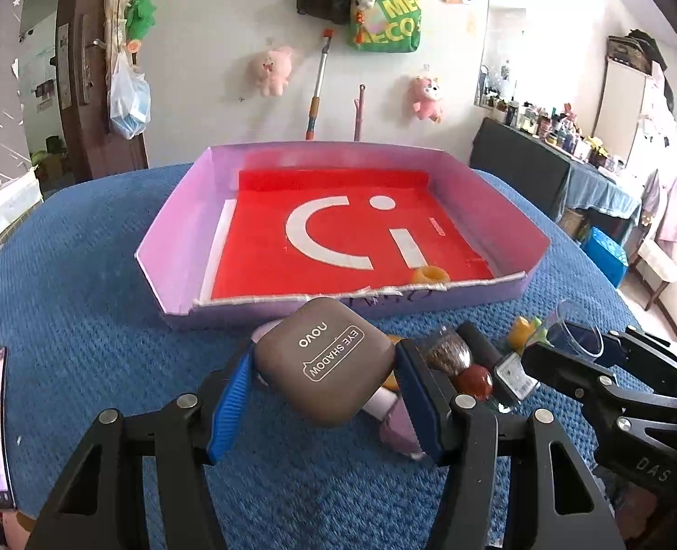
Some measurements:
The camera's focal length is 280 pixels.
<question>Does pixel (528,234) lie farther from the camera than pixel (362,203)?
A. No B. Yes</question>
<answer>A</answer>
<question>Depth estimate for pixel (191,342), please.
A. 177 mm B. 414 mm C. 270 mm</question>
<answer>A</answer>
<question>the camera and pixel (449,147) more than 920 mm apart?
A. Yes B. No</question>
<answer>A</answer>
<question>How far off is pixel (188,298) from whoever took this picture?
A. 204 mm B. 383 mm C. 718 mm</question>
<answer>A</answer>
